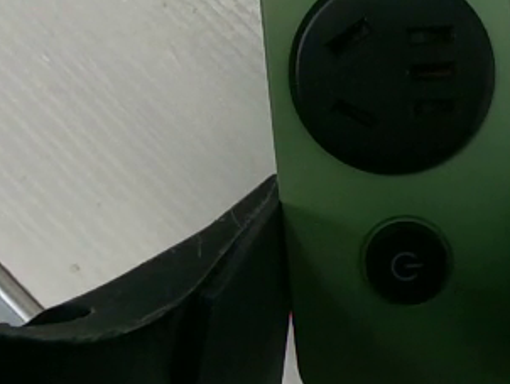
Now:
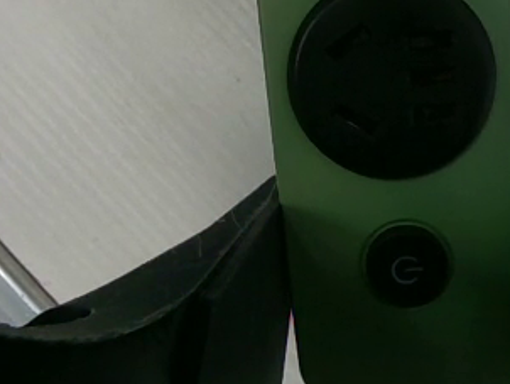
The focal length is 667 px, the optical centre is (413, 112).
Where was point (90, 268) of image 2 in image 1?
[20, 207]
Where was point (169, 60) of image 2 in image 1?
out of view
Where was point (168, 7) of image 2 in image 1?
out of view
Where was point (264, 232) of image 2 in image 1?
on the gripper
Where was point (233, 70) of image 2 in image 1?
out of view
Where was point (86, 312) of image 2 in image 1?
on the gripper
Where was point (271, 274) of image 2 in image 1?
on the gripper
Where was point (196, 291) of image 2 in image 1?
on the gripper
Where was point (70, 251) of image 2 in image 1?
out of view
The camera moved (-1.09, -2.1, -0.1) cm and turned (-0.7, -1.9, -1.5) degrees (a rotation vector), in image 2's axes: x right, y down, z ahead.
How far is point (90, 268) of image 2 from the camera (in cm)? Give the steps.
Same point in image 1: (20, 207)
Lens distortion: too large to triangulate
Depth by eye ~ 17.2 cm
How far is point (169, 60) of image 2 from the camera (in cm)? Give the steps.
Same point in image 1: out of view, so can't triangulate
Depth by eye ~ 16.0 cm
